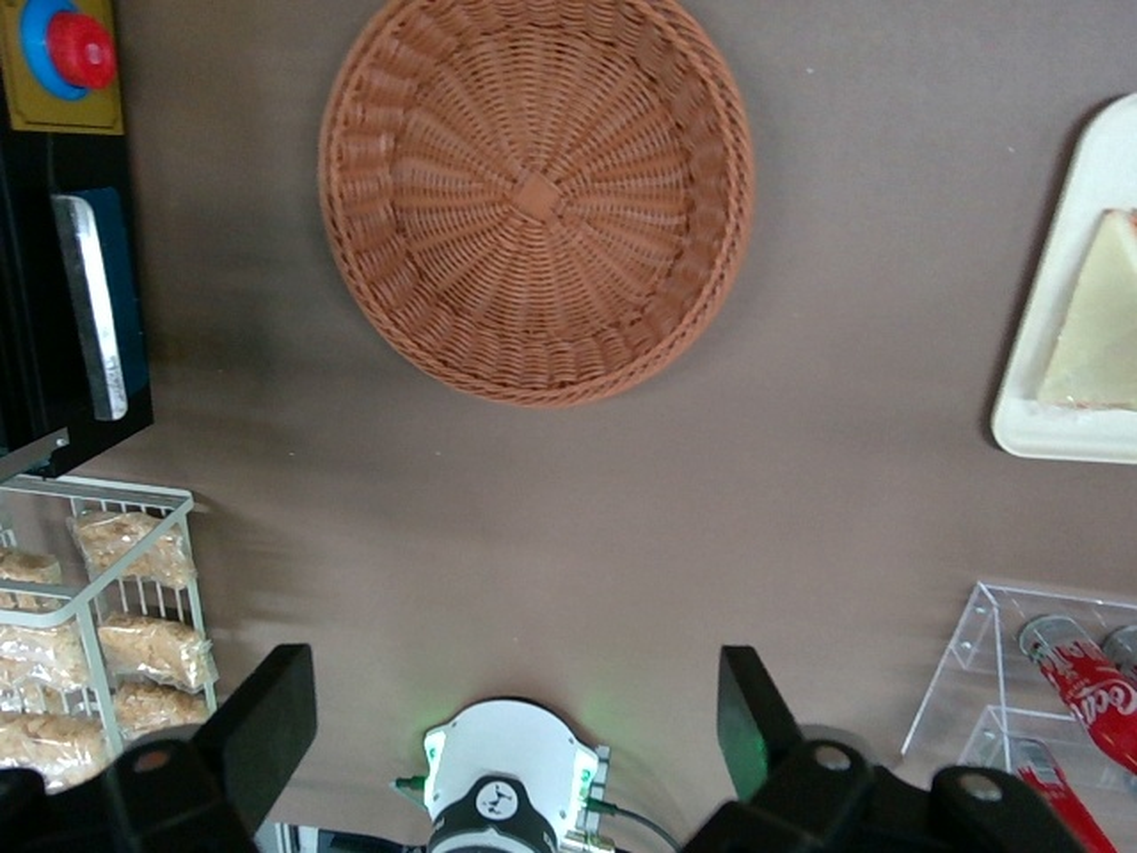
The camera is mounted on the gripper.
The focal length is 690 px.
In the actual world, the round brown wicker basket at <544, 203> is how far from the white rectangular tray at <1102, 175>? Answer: 38.4 cm
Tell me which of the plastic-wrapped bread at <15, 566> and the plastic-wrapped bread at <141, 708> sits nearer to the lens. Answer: The plastic-wrapped bread at <15, 566>
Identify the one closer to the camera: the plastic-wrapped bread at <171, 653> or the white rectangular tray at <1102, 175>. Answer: The white rectangular tray
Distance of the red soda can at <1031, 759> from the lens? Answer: 58.8 cm
